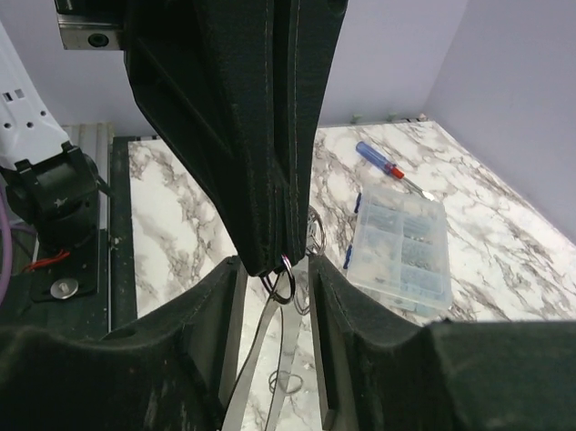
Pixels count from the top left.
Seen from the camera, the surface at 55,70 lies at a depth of 60.1 cm.
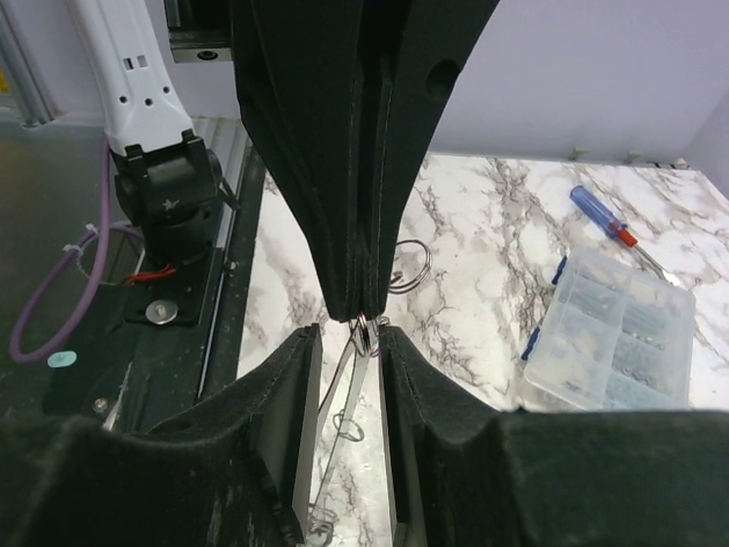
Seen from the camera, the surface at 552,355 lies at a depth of 42.0 cm.
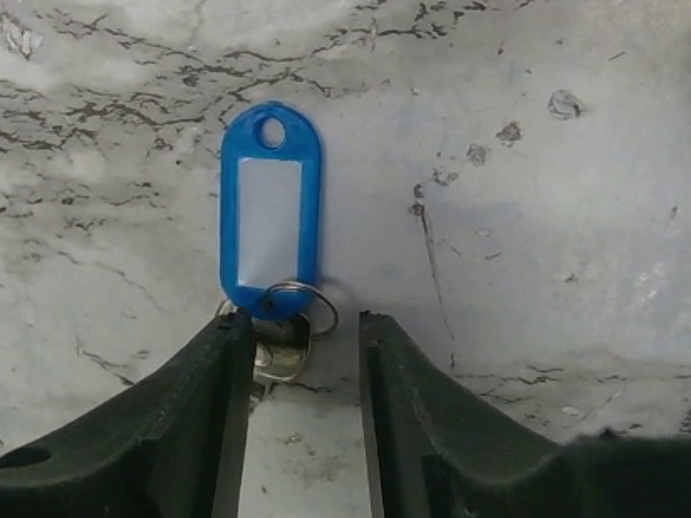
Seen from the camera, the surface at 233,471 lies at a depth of 12.7 cm.
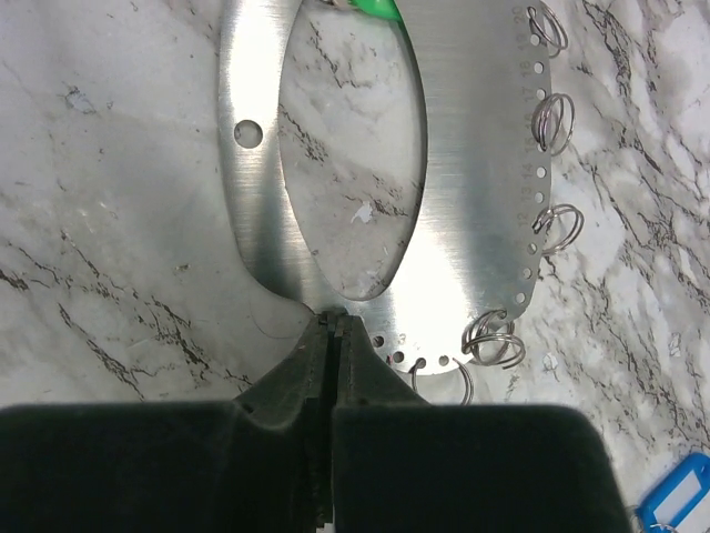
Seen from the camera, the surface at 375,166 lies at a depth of 15.6 cm.
